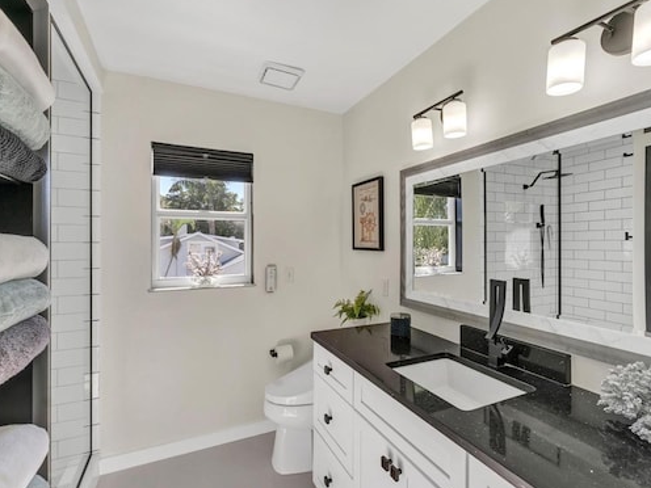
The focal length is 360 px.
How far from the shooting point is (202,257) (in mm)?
2545

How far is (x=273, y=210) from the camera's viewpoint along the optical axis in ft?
8.58

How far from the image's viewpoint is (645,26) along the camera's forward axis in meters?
0.89

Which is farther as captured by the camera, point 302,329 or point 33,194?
point 302,329

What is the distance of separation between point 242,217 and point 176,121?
73cm

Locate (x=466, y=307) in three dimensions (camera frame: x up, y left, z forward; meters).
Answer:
(-0.30, -0.66, 1.64)

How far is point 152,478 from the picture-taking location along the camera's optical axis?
7.12 ft

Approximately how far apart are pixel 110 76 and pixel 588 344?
108 inches

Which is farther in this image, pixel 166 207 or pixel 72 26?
pixel 166 207

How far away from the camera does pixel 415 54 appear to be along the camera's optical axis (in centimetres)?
192

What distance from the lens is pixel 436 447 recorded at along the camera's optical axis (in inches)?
40.4

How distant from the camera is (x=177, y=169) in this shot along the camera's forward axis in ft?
7.76

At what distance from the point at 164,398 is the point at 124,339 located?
0.46 m

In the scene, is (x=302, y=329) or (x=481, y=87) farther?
(x=302, y=329)

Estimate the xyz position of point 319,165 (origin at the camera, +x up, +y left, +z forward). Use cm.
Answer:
(60, 4, 275)

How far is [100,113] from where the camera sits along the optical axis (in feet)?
7.20

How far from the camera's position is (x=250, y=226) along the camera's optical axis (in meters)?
2.60

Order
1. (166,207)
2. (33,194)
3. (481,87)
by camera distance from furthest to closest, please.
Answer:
1. (166,207)
2. (481,87)
3. (33,194)

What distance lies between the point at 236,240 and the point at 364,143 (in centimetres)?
113

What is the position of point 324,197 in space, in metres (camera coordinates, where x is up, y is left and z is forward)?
(0.36, 0.00, 2.77)

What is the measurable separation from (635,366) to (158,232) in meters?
2.44

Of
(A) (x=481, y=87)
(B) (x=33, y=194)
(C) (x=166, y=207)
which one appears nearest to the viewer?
(B) (x=33, y=194)

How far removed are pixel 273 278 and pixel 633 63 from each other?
2190 millimetres
